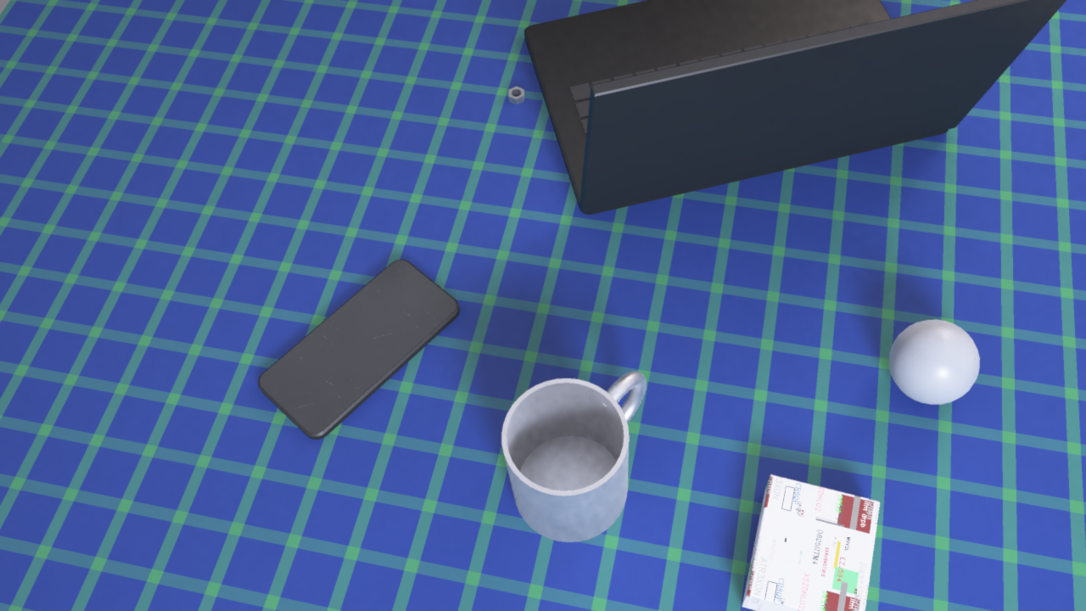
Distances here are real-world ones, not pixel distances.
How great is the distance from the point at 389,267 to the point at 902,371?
1.230 ft

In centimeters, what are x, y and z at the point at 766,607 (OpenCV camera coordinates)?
(13.6, 18.3, 61.4)

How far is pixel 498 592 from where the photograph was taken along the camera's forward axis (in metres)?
0.643

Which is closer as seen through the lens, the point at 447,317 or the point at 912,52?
the point at 912,52

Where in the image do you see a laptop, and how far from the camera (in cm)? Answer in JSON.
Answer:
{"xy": [760, 86], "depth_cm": 64.6}

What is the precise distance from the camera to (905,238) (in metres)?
0.763

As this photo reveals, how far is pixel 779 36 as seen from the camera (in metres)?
0.863

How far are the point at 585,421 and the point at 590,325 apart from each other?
9.7 cm

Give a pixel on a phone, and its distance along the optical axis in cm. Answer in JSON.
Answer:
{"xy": [358, 348], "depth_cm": 73.3}

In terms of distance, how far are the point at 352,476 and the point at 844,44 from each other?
0.425m

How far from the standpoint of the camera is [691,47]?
86.3cm

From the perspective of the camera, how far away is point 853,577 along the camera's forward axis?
1.988ft

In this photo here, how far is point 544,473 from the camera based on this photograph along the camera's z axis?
67.9 centimetres

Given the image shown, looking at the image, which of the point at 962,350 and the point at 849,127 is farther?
the point at 849,127

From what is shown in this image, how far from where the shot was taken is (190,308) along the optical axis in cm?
77.0

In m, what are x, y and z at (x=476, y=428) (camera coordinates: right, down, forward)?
(-0.046, 0.085, 0.703)

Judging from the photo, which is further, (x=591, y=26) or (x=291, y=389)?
(x=591, y=26)

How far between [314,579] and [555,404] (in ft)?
0.634

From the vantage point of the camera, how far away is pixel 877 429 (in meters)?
0.684
